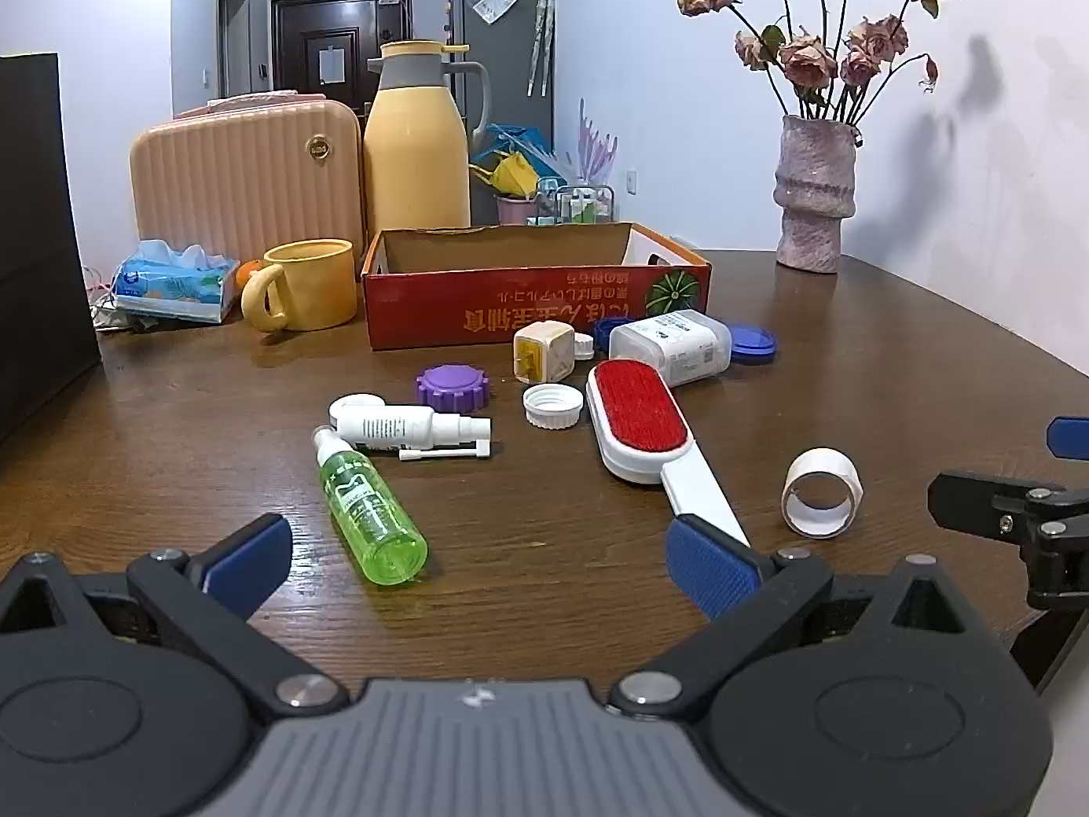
- Listing the green spray bottle at (389, 550) and the tissue pack by position from left to right, someone accidentally reversed the order. Which ended up last, the tissue pack or the green spray bottle at (389, 550)?
- The tissue pack
- To set a cup at the far right of the pair in the image, next to which object should it go, the tissue pack or the green spray bottle at (389, 550)?
- The green spray bottle
- With y measured downward from the top of the image, whose center has the lower y number, the tissue pack or the green spray bottle at (389, 550)?
- The tissue pack
- Someone ordered these by distance from the lens, farthest first: the tissue pack, then the white cap at (328, 444). Is that wrong or correct?
- Correct
- If the camera's far clipping plane were pulled steadily inward, which of the tissue pack or the white cap at (328, 444) would get clipped first?
- The tissue pack
